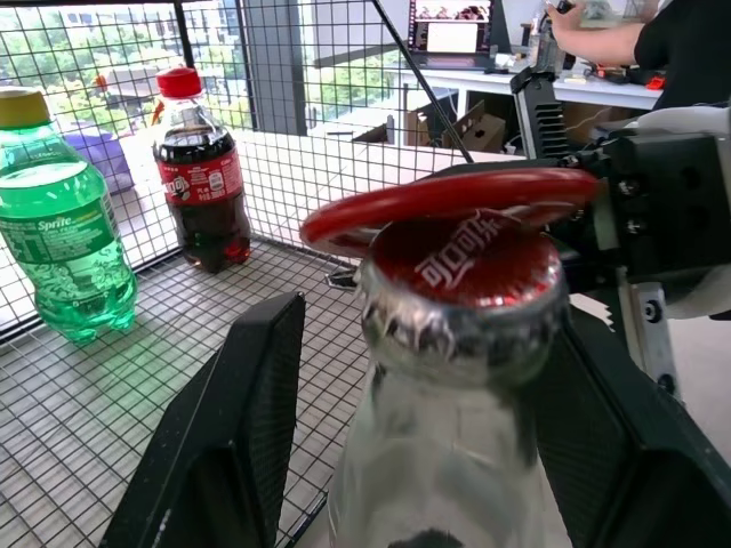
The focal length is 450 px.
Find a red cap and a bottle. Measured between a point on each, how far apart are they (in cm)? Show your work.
Red cap: at (178, 82), depth ≈ 31.5 cm
Bottle: at (194, 148), depth ≈ 32.0 cm
Difference in the image plane ≈ 4.7 cm
Depth difference = 32.0 - 31.5 = 0.5 cm
Straight-line distance = √(difference in the image plane² + depth difference²) = √(4.7² + 0.5²) = 4.7 cm
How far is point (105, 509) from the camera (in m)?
0.209
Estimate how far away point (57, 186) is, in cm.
25.3
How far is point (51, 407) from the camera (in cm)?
26.1
